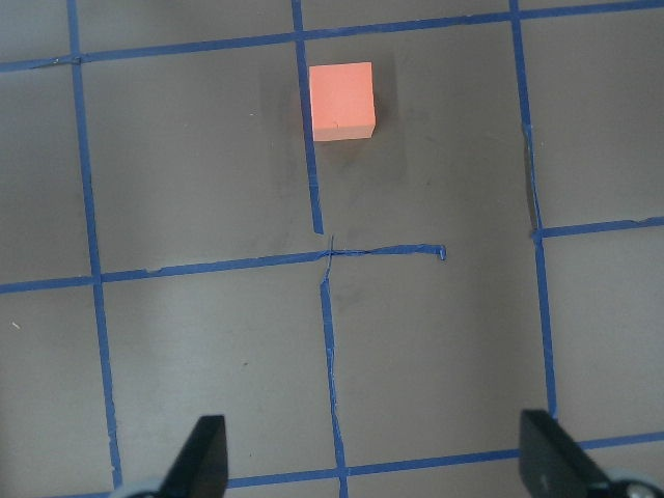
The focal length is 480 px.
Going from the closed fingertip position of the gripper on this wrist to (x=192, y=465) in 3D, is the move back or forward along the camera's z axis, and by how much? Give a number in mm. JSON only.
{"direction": "back", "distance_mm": 44}

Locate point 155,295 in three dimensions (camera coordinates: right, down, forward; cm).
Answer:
(-19.4, 4.8, 52.5)

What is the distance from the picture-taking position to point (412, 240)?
0.53 m

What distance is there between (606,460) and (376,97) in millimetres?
476

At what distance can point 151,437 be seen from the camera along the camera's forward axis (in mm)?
527

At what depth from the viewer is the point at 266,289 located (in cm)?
52.6

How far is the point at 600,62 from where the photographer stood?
52.6 cm

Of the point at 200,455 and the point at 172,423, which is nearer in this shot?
the point at 200,455

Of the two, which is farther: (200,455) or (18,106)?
(18,106)

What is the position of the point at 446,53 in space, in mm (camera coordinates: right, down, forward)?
(123, -215, 524)

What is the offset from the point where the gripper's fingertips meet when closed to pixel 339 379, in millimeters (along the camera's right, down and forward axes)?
(-5, 83, 368)

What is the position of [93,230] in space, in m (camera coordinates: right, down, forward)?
(-0.260, -0.022, 0.523)

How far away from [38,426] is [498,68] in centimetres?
63.7

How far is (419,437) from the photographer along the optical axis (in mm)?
530

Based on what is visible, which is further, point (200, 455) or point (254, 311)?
point (254, 311)

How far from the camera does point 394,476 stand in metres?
0.53

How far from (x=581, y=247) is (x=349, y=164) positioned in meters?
0.27

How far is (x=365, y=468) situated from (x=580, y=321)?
0.29 metres

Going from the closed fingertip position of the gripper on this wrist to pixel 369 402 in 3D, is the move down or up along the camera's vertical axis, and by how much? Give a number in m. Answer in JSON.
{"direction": "down", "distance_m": 0.108}

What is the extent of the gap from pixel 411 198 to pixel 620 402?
324mm

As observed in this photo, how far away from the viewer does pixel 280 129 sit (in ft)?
1.72

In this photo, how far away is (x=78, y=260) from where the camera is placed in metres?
0.52

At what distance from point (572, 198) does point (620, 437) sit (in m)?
0.27

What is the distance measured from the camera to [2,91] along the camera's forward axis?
1.704 ft

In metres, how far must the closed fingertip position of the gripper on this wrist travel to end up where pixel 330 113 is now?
0.36
